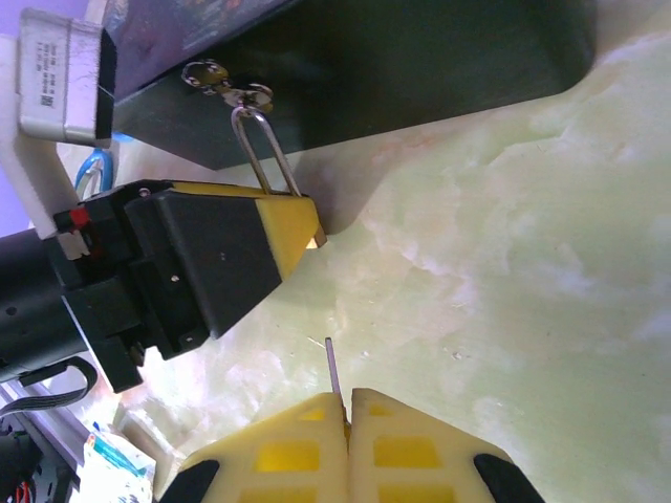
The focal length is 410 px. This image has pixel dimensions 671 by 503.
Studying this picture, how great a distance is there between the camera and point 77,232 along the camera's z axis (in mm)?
134

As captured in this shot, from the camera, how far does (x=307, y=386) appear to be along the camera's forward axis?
19.6 cm

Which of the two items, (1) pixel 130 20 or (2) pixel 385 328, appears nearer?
(2) pixel 385 328

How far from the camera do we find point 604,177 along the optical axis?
13.3cm

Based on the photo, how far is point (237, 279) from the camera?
0.517ft

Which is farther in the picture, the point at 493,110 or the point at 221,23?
the point at 493,110

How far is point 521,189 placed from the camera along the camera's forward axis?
15.0 cm

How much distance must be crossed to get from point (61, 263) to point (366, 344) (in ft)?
0.390

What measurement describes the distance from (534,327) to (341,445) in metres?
0.097

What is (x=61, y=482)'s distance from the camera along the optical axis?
0.335 metres

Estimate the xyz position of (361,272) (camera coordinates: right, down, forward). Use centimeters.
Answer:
(1.0, 1.0, 18.9)

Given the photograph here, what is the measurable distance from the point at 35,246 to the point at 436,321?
0.499ft

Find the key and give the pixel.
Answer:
(330, 366)

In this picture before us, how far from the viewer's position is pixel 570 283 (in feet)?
0.439

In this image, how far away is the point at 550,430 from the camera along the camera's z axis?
0.423 feet

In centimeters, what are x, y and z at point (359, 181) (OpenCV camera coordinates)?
(1.0, -3.5, 20.1)

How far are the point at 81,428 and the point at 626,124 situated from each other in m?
0.432

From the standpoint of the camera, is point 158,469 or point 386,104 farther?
point 158,469
